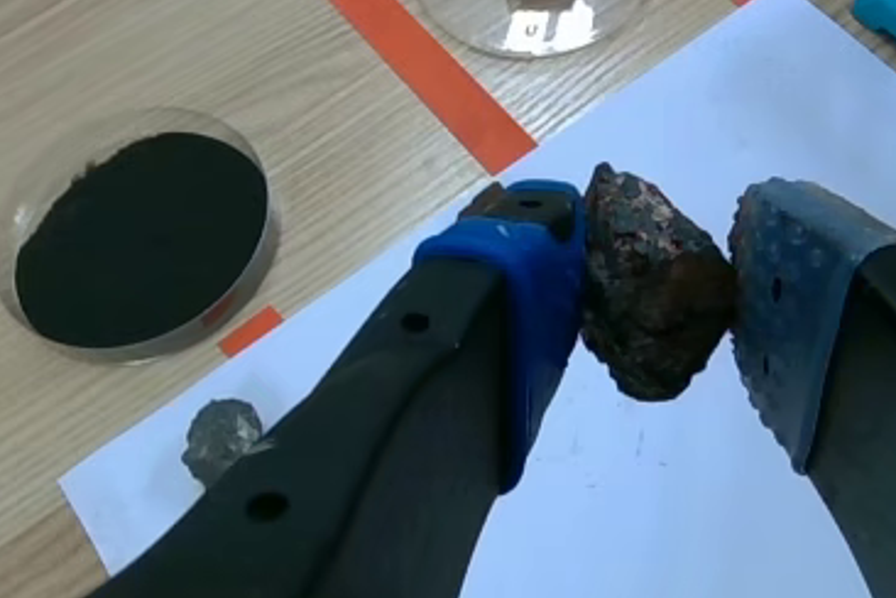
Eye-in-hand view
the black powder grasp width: 8.1 cm
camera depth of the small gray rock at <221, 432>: 26.0 cm
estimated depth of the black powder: 30.6 cm
